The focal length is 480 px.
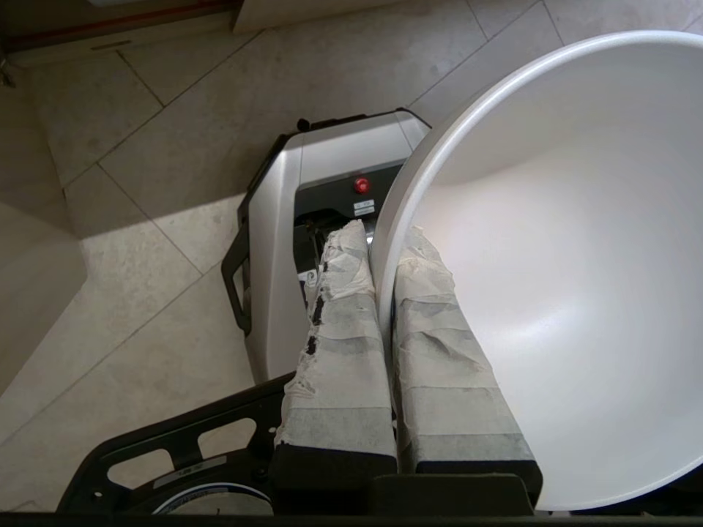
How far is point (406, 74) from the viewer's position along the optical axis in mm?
1133

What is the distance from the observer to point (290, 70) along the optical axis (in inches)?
41.50

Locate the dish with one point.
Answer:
[602, 278]

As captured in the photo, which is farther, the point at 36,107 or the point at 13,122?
the point at 36,107

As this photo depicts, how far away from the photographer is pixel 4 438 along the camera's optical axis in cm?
105.0

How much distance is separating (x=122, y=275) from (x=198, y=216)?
0.705ft

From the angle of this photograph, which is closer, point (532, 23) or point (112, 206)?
point (112, 206)

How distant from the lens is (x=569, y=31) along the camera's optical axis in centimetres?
123.8

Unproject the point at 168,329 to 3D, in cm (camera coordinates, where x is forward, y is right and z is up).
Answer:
(110.5, -43.2, -15.5)

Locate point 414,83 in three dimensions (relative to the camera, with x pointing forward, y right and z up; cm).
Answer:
(114.4, 14.9, 43.2)

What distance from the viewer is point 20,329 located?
2.070 ft

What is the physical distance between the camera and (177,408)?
45.48 inches

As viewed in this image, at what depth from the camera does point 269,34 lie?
1025 mm

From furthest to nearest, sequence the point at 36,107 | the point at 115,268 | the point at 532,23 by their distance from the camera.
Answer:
the point at 532,23
the point at 115,268
the point at 36,107

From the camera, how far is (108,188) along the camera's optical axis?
0.996 meters

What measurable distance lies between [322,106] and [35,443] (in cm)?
103.2

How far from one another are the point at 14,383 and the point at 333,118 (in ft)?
3.085

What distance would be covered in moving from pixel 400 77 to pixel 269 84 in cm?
31.4
